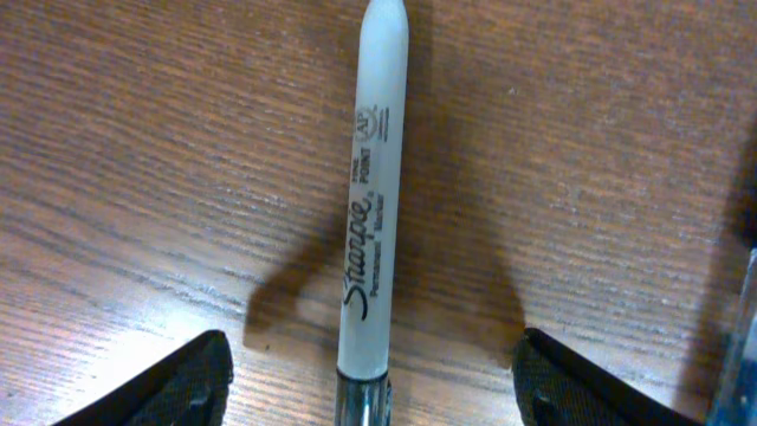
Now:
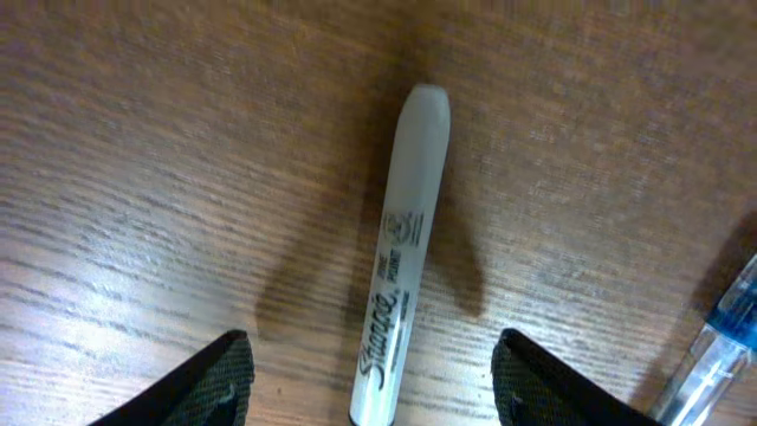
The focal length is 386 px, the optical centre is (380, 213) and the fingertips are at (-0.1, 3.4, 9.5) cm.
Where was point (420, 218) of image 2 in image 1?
[386, 112]
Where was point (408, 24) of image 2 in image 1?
out of view
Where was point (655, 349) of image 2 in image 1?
[697, 291]
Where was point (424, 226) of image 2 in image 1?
[391, 120]
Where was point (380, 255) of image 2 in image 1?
[353, 160]
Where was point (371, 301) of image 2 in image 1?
[349, 214]
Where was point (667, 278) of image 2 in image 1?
[685, 194]
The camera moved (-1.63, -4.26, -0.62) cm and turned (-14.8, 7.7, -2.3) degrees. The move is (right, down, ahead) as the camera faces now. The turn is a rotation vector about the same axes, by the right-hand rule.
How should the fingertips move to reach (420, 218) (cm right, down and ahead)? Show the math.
Match in image 1: (386, 112)
Lens distortion: small
Corrected for the turn = (386, 112) rotated by (14.8, -7.7, 2.3) degrees = (338, -7)
Parallax in y = -7 - 218 = -225 px
Pixels from centre = -7 - 213 = -220 px
Depth = (focal length · move down - pixels from centre · move ahead) / parallax = (386 · (-4.26) - (-220) · (-0.62)) / (-225) = (-1644.36 - 136.4) / (-225) = -1780.76 / (-225) = 7.9 cm
Right of the camera = (x - centre x) · depth / focal length = (420 - 380) · 7.9 / 386 = 0.8 cm
Down from the camera = (y - centre y) · depth / focal length = (218 - 213) · 7.9 / 386 = 0.1 cm
From the fingertips = (right, down, depth) - fingertips = (0.8, 0.1, 7.9) - (-0.1, 3.4, 9.5) = (0.9, -3.3, -1.6) cm
Would the fingertips close on that exact spot? no
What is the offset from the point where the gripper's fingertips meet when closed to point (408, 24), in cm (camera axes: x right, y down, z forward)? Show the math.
Match in image 1: out of view, so can't triangulate
Estimated depth ≈ 7.5 cm
Right of the camera = (x - centre x) · depth / focal length = (408 - 380) · 7.5 / 386 = 0.5 cm
Down from the camera = (y - centre y) · depth / focal length = (24 - 213) · 7.5 / 386 = -3.7 cm
From the fingertips = (right, down, depth) - fingertips = (0.5, -3.7, 7.5) - (-0.1, 3.4, 9.5) = (0.6, -7.1, -2.0) cm
Would the fingertips close on that exact spot? no
